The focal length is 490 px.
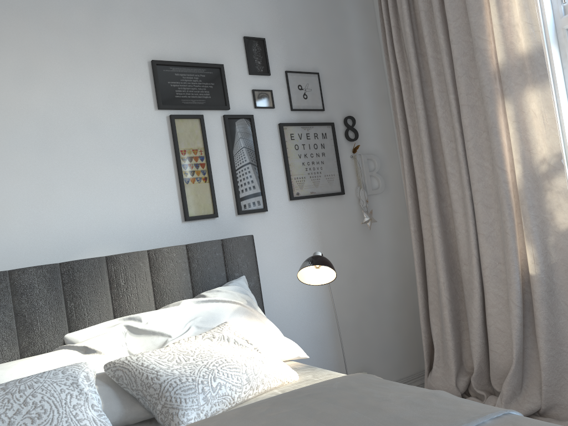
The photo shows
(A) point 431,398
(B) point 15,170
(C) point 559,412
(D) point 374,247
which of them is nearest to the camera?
(A) point 431,398

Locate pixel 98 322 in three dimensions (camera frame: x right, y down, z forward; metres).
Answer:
(-0.72, 0.39, 1.90)

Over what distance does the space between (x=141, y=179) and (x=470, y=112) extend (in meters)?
1.55

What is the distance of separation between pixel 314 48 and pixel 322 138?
1.74 feet

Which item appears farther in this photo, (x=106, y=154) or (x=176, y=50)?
(x=176, y=50)

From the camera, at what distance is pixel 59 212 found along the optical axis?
2019mm

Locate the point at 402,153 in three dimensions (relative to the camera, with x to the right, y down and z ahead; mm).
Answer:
(642, -368, 2655)

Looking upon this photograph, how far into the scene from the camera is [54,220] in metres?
2.01

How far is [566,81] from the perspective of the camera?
224 centimetres

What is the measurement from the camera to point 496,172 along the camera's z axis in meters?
2.18

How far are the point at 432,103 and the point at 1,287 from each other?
2132mm

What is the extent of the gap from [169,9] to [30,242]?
49.7 inches

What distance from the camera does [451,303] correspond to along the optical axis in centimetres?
245

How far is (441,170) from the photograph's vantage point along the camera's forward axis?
8.36 ft

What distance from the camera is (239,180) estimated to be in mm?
2456

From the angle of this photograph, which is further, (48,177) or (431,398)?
(48,177)

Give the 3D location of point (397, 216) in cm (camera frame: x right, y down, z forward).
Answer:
(69, -3, 301)

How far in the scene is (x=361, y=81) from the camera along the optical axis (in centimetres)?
297

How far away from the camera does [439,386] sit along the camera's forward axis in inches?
97.9

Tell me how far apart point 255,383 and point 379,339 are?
1476 millimetres

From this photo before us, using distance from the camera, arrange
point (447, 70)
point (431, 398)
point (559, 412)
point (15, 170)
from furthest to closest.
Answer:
point (447, 70), point (559, 412), point (15, 170), point (431, 398)

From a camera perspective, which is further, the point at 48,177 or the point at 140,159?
the point at 140,159

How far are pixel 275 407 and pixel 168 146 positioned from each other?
1450 millimetres
